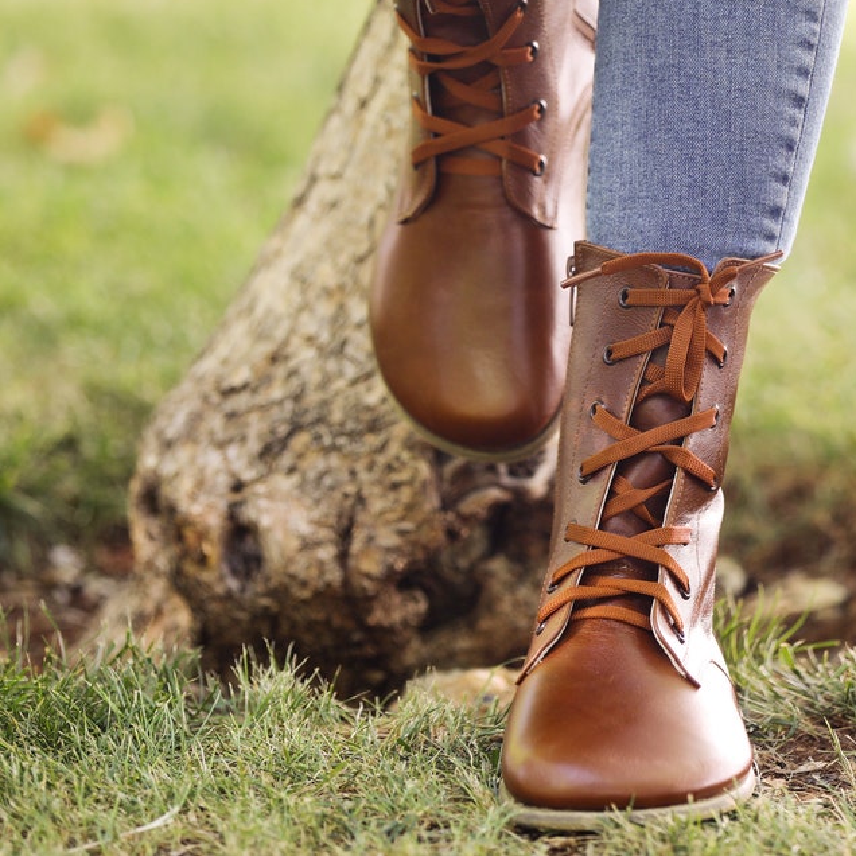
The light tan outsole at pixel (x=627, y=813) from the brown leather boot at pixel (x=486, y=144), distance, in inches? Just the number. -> 12.3
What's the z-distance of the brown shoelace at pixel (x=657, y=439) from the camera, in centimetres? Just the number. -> 77.5
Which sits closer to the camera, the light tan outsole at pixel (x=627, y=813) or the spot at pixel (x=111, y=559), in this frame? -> light tan outsole at pixel (x=627, y=813)
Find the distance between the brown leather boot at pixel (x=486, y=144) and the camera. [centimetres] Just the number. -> 87.5
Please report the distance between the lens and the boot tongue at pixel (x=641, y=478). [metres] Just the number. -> 0.780
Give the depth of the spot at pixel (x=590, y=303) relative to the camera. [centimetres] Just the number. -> 79.4
